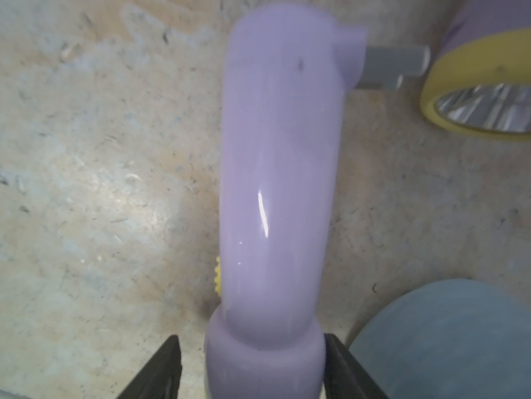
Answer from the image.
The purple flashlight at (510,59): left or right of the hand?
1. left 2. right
2
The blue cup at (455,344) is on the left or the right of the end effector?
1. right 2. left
1
